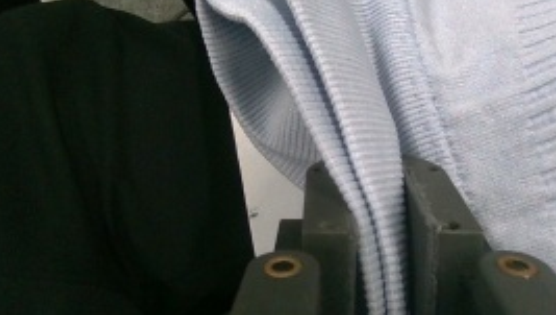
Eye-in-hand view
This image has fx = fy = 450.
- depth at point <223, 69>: 13.7 cm.
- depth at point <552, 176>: 12.0 cm.
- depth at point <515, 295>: 6.0 cm.
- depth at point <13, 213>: 22.9 cm.
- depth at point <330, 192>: 9.0 cm.
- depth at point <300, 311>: 6.1 cm.
